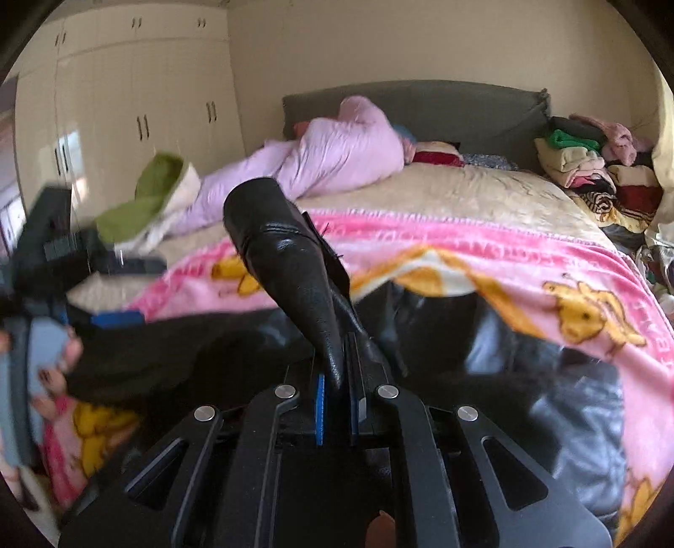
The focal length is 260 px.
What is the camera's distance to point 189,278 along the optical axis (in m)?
0.449

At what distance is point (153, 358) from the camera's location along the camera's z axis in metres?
0.251

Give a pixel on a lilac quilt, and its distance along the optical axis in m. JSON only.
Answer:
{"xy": [346, 143], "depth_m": 0.826}

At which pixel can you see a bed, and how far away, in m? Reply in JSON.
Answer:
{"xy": [485, 190], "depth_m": 0.855}

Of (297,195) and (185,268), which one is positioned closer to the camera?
(185,268)

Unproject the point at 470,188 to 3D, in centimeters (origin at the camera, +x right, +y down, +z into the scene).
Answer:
(54.0, -35.2, 88.8)

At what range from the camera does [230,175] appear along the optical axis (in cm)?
78.8

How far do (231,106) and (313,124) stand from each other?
6.903 ft

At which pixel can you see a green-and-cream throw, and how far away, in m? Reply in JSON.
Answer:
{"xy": [156, 198], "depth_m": 0.666}

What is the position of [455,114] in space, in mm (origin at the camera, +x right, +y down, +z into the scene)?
(830, -1116, 1385)

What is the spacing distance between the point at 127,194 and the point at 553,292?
2459mm

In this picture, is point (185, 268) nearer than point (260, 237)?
No

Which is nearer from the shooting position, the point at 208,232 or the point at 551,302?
the point at 551,302

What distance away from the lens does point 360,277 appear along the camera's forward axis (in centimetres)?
40.2

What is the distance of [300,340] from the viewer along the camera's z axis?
27.8cm

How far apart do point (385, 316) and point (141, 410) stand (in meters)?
0.284

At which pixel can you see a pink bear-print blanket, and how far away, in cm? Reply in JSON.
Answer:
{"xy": [485, 249], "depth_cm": 43.1}

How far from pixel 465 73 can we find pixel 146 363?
2296 mm

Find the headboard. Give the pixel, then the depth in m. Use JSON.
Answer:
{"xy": [464, 110], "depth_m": 1.342}

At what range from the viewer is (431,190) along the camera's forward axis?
2.861 feet

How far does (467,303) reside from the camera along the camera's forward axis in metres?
0.281

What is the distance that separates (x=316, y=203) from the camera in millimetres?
830

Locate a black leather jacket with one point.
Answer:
(548,405)
